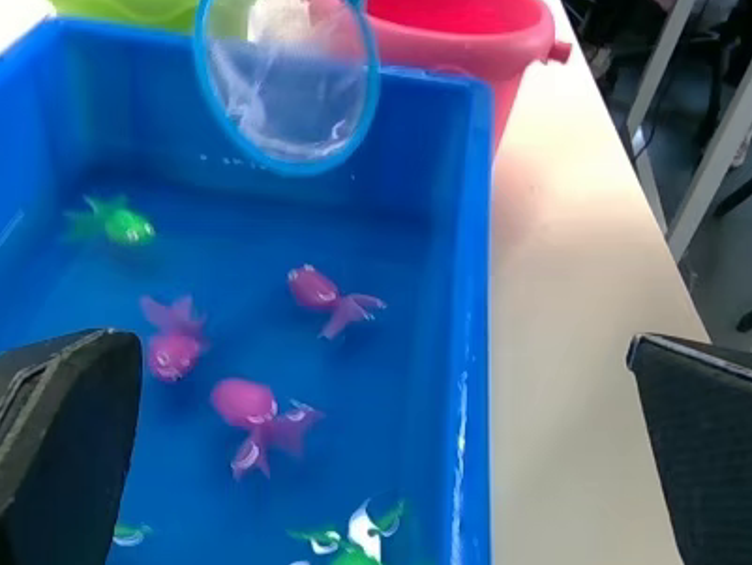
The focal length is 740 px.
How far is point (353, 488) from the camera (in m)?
0.227
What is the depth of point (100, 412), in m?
0.079
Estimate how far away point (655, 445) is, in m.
0.094
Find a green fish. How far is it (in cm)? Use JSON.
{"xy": [109, 218], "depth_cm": 31.5}
